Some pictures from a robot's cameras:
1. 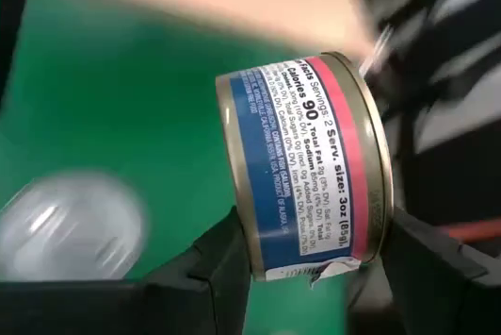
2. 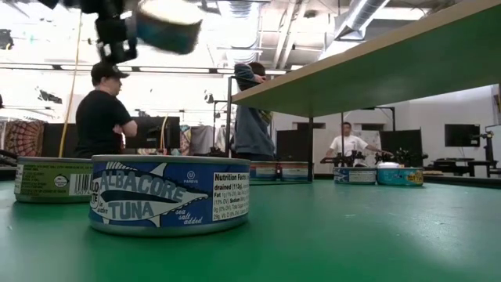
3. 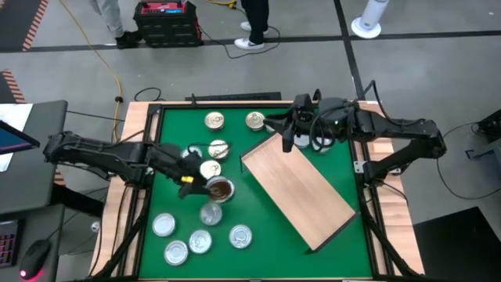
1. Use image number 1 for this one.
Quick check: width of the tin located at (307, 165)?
4.3 centimeters
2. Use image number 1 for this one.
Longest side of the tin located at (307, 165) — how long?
7.0 centimeters
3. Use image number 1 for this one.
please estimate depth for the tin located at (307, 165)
8.2 centimeters
